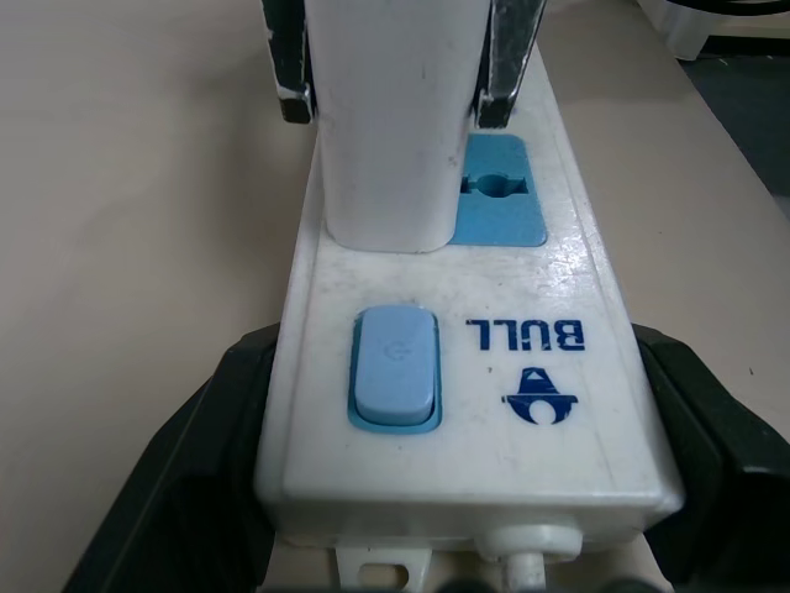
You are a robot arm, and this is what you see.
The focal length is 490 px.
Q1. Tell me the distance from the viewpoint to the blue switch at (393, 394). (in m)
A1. 0.067 metres.

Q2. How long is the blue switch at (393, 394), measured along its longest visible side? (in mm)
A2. 19 millimetres.

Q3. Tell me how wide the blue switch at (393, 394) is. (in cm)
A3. 1.2 centimetres.

